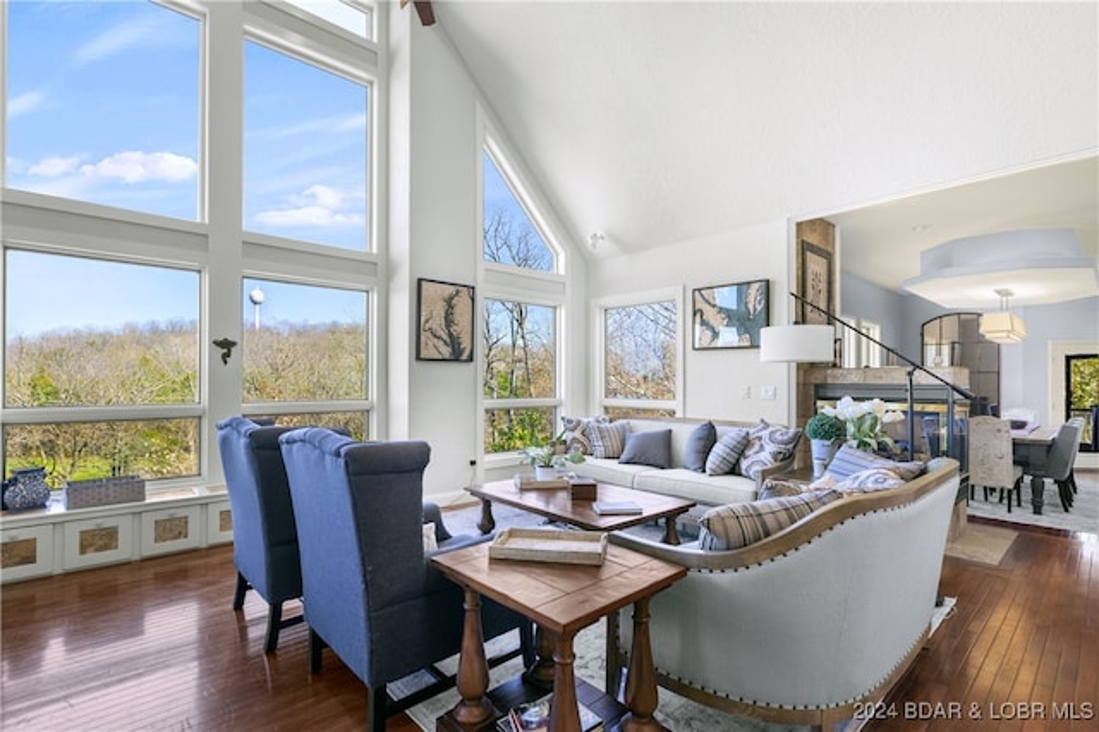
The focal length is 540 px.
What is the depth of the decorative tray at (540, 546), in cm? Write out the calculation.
Edge pixels: (490, 543), (606, 550)
Actual size ≈ 38.6 cm
Apparent size = √((606 - 490)² + (550 - 543)²) = 116 px
Depth = focal length · actual size / apparent size = 540 · 38.6 / 116 = 179.7 cm
